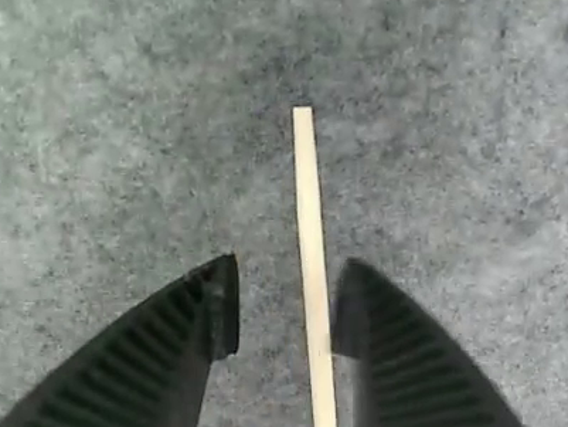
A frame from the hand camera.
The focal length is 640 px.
The surface at (182, 405) is at a depth of 10.0 cm.
Comparing the surface at (247, 250) and the surface at (97, 392), the more distant object is the surface at (247, 250).
From the lens, the surface at (330, 26) is about 14.4 cm away.
The camera depth at the surface at (434, 74) is 14.7 cm.
Seen from the camera, the surface at (150, 64) lies at a depth of 14.4 cm.
The segment joining the surface at (434, 74) and the surface at (247, 250) has a length of 6.1 cm.
The estimated depth of the surface at (563, 307) from the camera is 16.1 cm.
